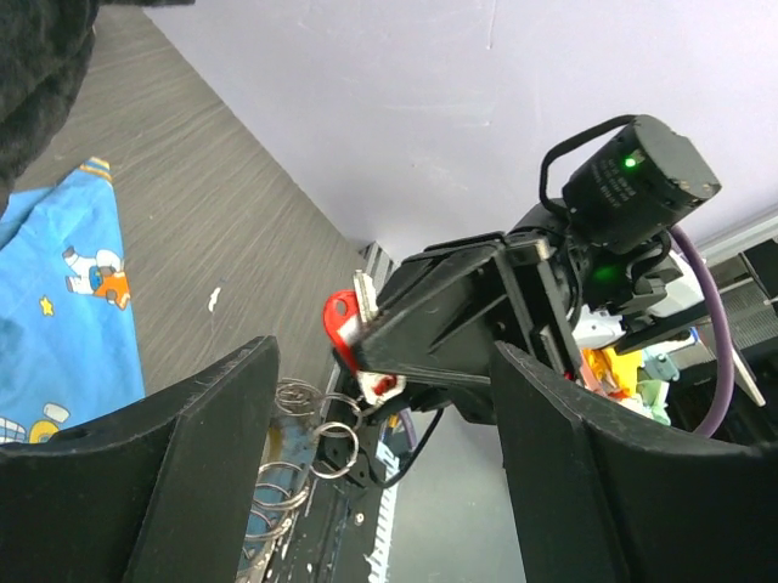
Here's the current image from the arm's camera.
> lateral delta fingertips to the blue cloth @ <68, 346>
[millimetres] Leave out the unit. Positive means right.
-203
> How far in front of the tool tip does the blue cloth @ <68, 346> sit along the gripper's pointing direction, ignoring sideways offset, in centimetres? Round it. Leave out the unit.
8
